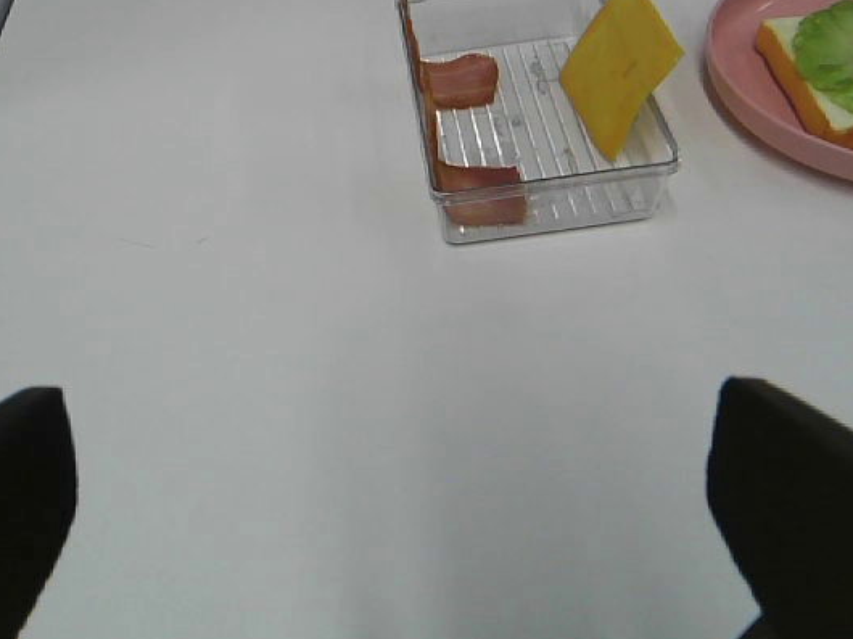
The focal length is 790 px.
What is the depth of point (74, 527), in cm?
36.9
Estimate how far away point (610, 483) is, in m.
0.359
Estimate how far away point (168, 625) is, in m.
0.337
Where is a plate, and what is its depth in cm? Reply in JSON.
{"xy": [733, 57], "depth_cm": 52.6}
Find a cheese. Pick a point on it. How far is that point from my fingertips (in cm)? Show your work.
Where the fingertips would meet: at (390, 437), depth ≈ 12.1 cm
Cheese: at (620, 61), depth ≈ 47.2 cm
Ahead = object depth - fingertip depth = 47.2 - 12.1 = 35.1 cm
Right of the fingertips ≈ 13.6 cm
Down from the fingertips ≈ -13.0 cm
Distance = √(ahead² + right² + down²) = √(35.1² + 13.6² + (-13.0)²) = 39.8 cm
